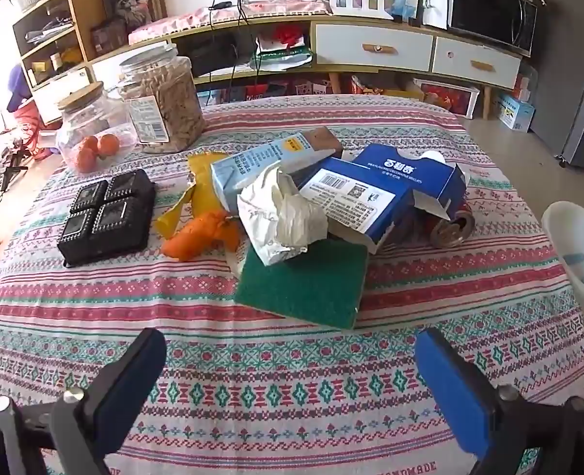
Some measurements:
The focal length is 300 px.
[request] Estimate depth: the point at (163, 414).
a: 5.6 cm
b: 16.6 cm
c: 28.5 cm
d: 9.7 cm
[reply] b: 16.6 cm
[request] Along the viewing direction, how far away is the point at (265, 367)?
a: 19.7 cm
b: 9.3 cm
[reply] a: 19.7 cm
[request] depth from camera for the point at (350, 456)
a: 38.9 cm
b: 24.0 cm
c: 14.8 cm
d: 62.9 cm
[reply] c: 14.8 cm
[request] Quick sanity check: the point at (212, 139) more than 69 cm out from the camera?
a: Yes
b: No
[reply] b: No
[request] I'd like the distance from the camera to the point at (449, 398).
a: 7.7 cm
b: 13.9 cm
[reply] a: 7.7 cm
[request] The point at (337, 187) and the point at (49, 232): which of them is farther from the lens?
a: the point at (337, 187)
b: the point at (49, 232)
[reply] b: the point at (49, 232)
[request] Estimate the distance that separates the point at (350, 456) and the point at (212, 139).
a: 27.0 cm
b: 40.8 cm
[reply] b: 40.8 cm
